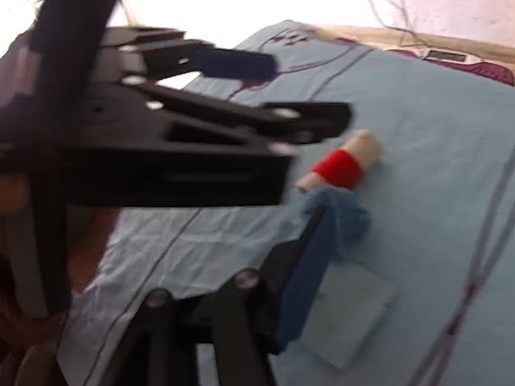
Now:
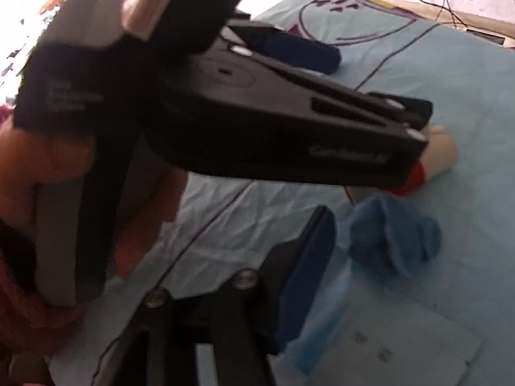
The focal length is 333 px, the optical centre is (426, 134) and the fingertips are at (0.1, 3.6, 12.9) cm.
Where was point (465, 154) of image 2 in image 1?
[386, 149]
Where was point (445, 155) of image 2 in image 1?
[371, 151]
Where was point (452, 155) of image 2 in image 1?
[377, 151]
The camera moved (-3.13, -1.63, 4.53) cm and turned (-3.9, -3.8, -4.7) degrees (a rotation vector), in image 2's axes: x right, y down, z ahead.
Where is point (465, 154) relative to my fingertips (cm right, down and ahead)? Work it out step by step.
Match in image 1: (386, 149)
Lens distortion: small
Corrected for the turn = (386, 149) rotated by (3.9, 3.8, 4.7) degrees = (408, 124)
Shift in x = 408 - 465 = -57 px
Pixels from centre = 408 - 426 = -18 px
Depth = (focal length * move right - pixels from centre * move ahead) / shift = (333 * (-3.13) - (-18) * 4.53) / (-57) = (-1042.29 - (-81.54)) / (-57) = -960.75 / (-57) = 16.9 cm
Right of the camera = (x - centre x) * depth / focal length = (465 - 426) * 16.9 / 333 = 2.0 cm
Down from the camera = (y - centre y) * depth / focal length = (154 - 134) * 16.9 / 333 = 1.0 cm
Offset = (right, down, depth) - fingertips = (2.0, 1.0, 16.9) - (0.1, 3.6, 12.9) = (1.9, -2.6, 4.0) cm
Is that point where the fingertips would close? no
